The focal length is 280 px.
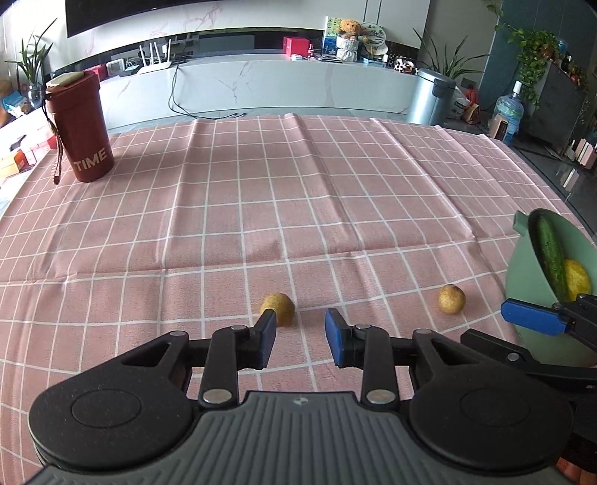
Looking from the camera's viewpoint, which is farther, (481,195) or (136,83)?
(136,83)

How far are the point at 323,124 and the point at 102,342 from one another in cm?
46.0

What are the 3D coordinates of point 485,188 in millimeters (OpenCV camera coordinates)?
(316, -104, 390)

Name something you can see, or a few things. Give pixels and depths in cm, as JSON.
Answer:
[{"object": "red cup marked TIME", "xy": [84, 129], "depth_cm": 26.4}, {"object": "metal bin", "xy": [429, 97], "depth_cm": 130.0}, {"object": "green bowl", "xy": [522, 276], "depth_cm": 19.4}]

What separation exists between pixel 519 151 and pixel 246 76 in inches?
88.17

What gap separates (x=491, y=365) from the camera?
60 millimetres

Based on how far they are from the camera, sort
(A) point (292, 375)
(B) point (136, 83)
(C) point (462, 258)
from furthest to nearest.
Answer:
(B) point (136, 83), (C) point (462, 258), (A) point (292, 375)

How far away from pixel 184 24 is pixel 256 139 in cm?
152.4

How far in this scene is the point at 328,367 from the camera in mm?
192

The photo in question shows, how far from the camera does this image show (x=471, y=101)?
69.67 inches

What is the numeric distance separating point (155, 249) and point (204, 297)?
0.078 m

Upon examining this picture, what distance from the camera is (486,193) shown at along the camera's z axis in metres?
0.380

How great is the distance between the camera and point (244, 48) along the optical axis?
1422 mm

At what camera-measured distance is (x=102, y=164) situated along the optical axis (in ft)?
1.031

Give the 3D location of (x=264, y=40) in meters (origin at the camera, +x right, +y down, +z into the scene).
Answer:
(-0.228, -1.337, 1.408)

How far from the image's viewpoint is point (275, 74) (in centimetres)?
135.3

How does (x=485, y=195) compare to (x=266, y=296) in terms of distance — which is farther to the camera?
(x=485, y=195)

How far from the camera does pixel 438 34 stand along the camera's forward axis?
1.425m
